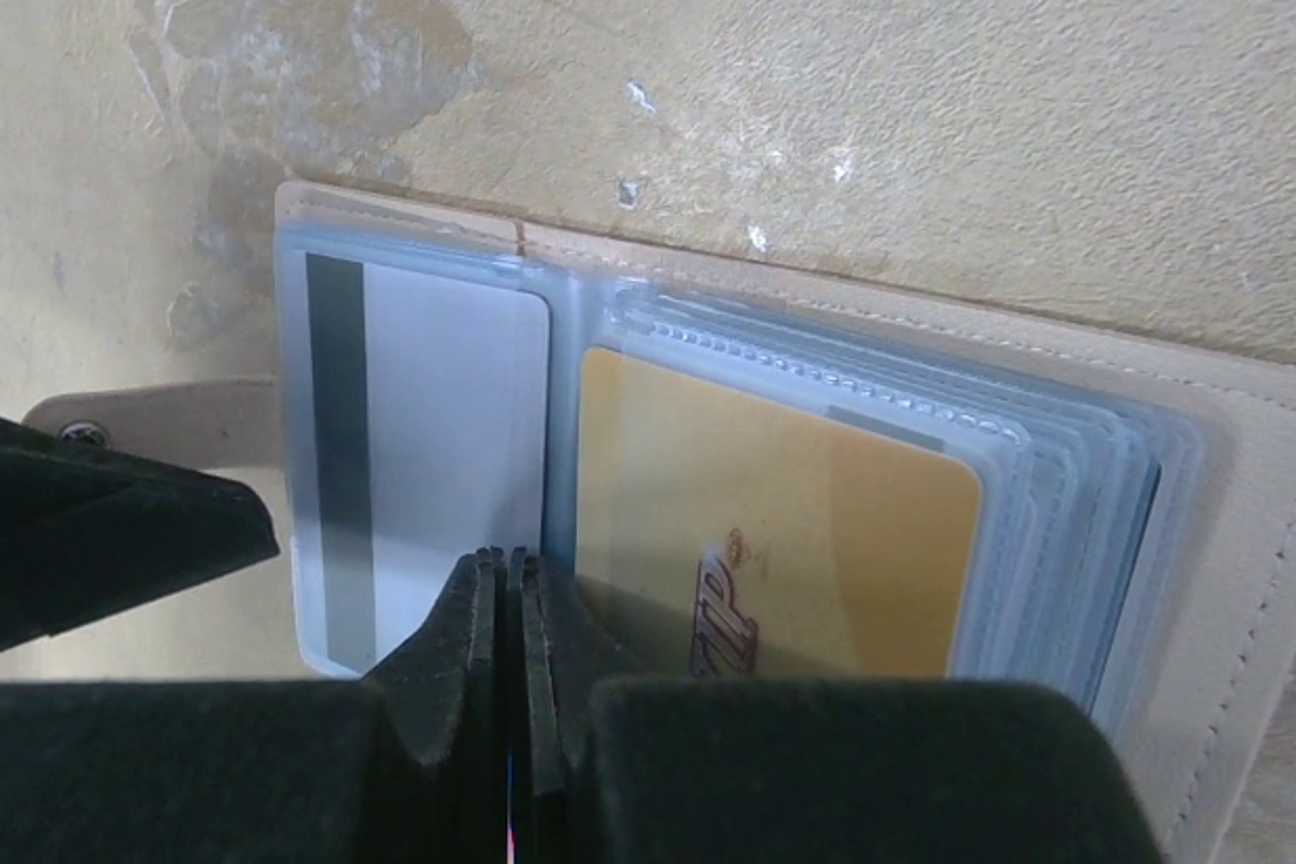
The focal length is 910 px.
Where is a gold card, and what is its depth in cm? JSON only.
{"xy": [772, 529], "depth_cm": 10.7}
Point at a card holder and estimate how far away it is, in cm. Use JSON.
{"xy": [1265, 487], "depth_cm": 9.0}
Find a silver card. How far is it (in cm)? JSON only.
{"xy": [449, 414], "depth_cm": 15.3}
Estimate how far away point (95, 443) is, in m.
0.192
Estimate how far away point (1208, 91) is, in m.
0.087
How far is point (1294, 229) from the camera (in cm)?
8.6
